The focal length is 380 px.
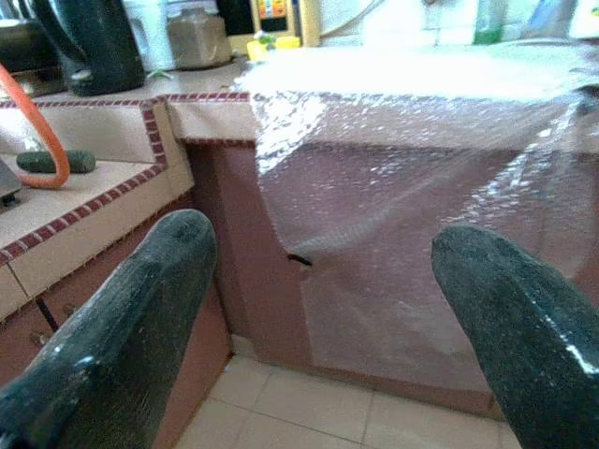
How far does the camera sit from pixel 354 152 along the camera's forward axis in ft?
1.833

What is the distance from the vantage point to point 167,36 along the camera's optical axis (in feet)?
3.090

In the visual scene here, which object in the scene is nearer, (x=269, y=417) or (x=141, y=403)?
(x=141, y=403)

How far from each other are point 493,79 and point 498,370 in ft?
1.565

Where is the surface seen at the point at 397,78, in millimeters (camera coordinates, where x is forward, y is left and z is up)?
(503, -125, 194)

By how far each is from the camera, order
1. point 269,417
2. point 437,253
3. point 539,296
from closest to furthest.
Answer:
point 539,296 → point 437,253 → point 269,417

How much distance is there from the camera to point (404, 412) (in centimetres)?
89.8

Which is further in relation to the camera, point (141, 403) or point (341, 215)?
point (341, 215)

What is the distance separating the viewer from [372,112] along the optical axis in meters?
0.522

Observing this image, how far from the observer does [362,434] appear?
865 millimetres

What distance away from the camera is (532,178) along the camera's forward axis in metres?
0.481

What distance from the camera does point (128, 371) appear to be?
0.201ft

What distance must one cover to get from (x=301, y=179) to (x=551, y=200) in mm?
346

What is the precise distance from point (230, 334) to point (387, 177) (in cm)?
71.7

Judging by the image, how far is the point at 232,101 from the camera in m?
0.610

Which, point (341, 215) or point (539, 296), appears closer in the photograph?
point (539, 296)

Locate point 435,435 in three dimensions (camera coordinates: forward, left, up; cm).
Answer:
(84.6, -29.7, -47.7)

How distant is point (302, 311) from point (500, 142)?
56.1 cm

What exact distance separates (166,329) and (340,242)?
62.1cm

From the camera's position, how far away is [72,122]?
2.338 ft

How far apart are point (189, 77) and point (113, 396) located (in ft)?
2.951

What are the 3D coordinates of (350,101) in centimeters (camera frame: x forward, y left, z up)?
(52.7, -6.5, 17.1)

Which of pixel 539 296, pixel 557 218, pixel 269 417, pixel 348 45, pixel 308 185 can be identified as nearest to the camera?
pixel 539 296
